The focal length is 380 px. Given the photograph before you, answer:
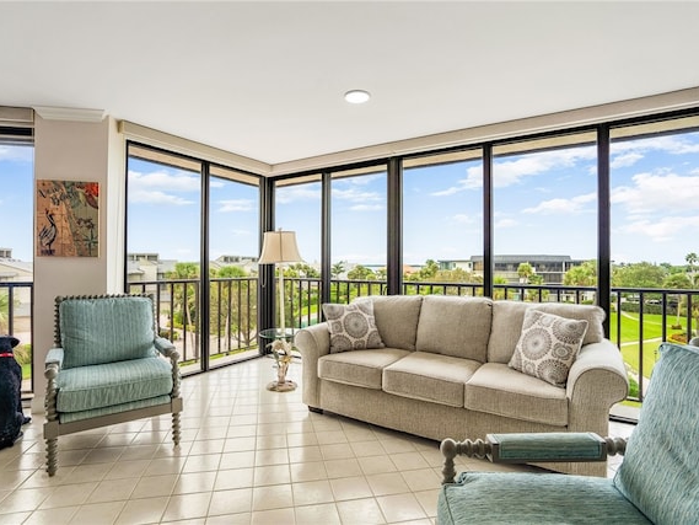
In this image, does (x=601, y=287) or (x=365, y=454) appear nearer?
(x=365, y=454)

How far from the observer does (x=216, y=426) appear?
9.08 ft

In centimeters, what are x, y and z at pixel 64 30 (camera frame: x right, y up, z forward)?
(-150, 122, 200)

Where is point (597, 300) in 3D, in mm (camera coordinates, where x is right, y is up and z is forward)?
(1999, -306, 3077)

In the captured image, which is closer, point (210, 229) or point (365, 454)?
point (365, 454)

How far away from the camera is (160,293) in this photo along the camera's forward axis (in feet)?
12.8

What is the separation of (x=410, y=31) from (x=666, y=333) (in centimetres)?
315

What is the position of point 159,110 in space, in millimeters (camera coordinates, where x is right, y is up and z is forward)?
(-1535, 1227, 3056)

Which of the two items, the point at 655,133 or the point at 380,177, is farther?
the point at 380,177

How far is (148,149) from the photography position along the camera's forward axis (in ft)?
11.9

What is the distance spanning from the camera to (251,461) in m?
2.28

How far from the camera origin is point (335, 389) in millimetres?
2912

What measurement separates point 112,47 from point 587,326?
3.35 m

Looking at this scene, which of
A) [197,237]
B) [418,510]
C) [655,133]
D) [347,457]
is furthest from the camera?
[197,237]

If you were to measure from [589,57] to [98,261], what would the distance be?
3.81 m

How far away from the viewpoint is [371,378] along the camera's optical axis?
2.70m

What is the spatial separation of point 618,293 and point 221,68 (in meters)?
3.48

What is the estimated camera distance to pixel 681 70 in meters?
2.41

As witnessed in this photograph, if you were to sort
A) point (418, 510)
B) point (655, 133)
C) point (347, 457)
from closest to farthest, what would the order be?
point (418, 510) < point (347, 457) < point (655, 133)

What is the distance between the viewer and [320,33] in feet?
6.65

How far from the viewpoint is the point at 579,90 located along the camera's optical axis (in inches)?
106

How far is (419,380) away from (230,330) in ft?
9.65

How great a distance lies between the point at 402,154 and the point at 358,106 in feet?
3.45
